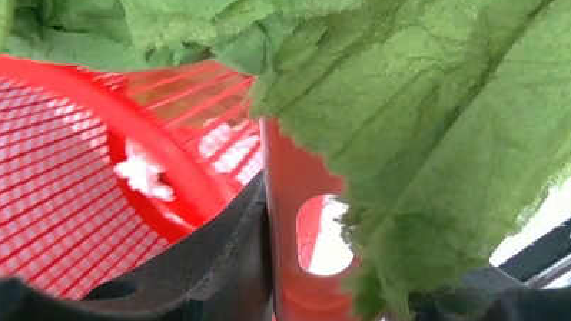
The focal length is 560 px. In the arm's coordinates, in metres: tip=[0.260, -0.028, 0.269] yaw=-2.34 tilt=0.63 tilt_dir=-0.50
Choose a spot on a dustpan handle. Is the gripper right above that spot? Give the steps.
Dustpan handle: pixel (312, 303)
Where the gripper would land: (418, 43)
Error right in the picture ≈ 0.003 m
Error up in the picture ≈ -0.015 m
Picture right, in the arm's axes = (cos(yaw), sin(yaw)) = (cos(-2.34), sin(-2.34)) = (-0.696, -0.718)
Picture up, in the arm's axes = (-sin(yaw), cos(yaw)) = (0.718, -0.696)
Move = error right × picture right + error up × picture up = 0.003 × (-0.696, -0.718) + (-0.015) × (0.718, -0.696) = (-0.013, 0.008) m
New position = tip + move = (0.260, -0.028) + (-0.013, 0.008) = (0.247, -0.020) m
Distance to move = √((-0.013)² + 0.008²) = 0.015 m
Lined up (within 0.02 m)? 0.015 < 0.02, so yes
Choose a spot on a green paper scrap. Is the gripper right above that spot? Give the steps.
Green paper scrap: pixel (445, 52)
Where the gripper would land: (418, 43)
Error right in the picture ≈ 0.030 m
Error up in the picture ≈ 0.043 m
Picture right, in the arm's axes = (cos(yaw), sin(yaw)) = (cos(-2.34), sin(-2.34)) = (-0.696, -0.718)
Picture up, in the arm's axes = (-sin(yaw), cos(yaw)) = (0.718, -0.696)
Move = error right × picture right + error up × picture up = 0.030 × (-0.696, -0.718) + 0.043 × (0.718, -0.696) = (0.010, -0.051) m
New position = tip + move = (0.260, -0.028) + (0.010, -0.051) = (0.270, -0.079) m
Distance to move = √(0.010² + (-0.051)²) = 0.052 m
Lined up (within 0.02 m)? 0.052 ≥ 0.02, so no
